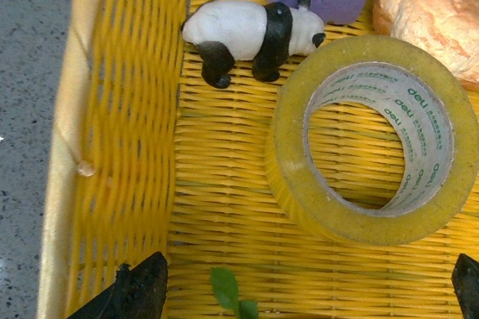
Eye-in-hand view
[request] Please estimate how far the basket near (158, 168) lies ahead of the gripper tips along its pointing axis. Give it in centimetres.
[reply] 9.6 cm
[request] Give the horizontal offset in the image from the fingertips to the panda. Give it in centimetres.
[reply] 3.4 cm to the left
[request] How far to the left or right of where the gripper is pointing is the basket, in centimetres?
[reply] 7.5 cm to the left
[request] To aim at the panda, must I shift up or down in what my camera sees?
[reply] Up
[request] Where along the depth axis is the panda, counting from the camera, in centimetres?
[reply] 17.9 cm
